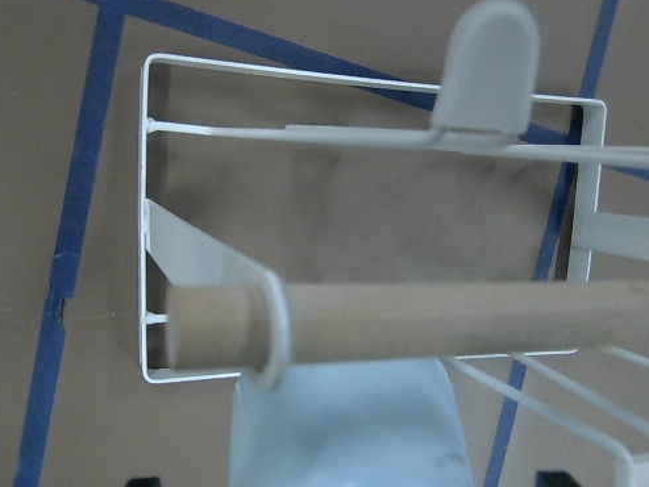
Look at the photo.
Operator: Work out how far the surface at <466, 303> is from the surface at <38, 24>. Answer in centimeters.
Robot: ~20.0 centimeters
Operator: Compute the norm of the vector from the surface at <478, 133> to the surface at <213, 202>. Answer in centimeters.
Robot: ~15.5 centimeters
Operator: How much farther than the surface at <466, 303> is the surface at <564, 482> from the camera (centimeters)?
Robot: ~3.2 centimeters
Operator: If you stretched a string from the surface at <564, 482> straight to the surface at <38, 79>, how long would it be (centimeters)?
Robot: ~21.8 centimeters
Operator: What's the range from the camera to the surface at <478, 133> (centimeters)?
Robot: ~12.4 centimeters
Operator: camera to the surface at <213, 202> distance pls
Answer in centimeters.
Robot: ~25.8 centimeters
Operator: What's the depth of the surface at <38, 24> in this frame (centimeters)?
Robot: ~22.5 centimeters
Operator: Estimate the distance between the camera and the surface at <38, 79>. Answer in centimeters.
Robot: ~22.8 centimeters
